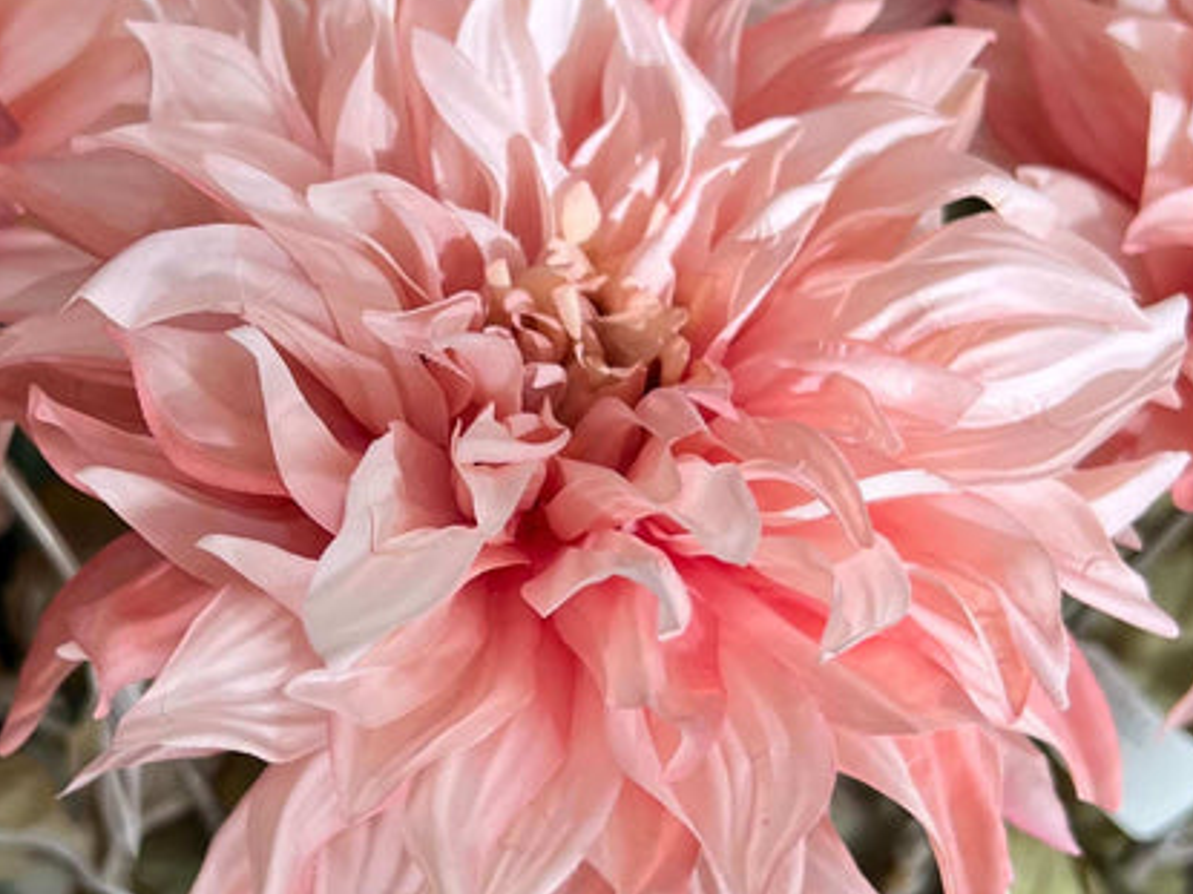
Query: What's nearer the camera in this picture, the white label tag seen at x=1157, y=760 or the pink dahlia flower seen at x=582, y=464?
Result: the pink dahlia flower
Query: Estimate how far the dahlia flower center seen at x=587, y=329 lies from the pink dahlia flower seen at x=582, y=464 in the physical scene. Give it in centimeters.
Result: 2.4 centimeters
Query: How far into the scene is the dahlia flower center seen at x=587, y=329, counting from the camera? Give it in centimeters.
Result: 44.8 centimeters
